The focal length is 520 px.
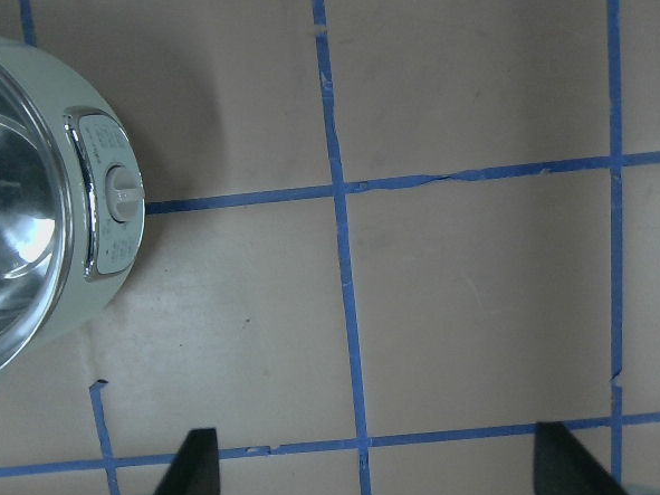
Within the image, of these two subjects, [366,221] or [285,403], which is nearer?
[366,221]

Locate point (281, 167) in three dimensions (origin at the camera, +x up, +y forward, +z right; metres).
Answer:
(0.069, 0.444, -0.041)

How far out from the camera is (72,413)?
1.613ft

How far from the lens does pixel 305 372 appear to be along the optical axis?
1.566ft

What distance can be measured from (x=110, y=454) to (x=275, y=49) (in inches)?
15.92

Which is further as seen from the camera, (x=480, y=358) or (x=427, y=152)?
(x=480, y=358)

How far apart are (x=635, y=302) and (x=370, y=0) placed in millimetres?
349

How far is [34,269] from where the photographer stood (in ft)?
1.350

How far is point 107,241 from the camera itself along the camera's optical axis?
1.166ft

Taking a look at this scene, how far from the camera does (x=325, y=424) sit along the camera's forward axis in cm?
48.6

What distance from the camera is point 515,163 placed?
0.438m

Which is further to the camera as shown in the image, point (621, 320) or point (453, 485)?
point (453, 485)

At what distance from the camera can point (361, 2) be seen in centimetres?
41.9

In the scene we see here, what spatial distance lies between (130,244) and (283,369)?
181 millimetres

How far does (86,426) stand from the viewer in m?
0.493

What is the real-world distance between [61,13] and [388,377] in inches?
16.50

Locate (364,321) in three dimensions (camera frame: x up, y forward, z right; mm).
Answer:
(-67, 467, 31)

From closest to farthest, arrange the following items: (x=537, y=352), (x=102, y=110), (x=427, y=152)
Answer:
(x=102, y=110)
(x=427, y=152)
(x=537, y=352)

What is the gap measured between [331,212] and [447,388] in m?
0.195

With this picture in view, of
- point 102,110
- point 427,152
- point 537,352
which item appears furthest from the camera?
point 537,352

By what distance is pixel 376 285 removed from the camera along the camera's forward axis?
0.461 m

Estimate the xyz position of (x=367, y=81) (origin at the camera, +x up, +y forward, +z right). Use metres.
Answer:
(0.139, 0.430, 0.032)

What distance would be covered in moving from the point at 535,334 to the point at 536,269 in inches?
2.36
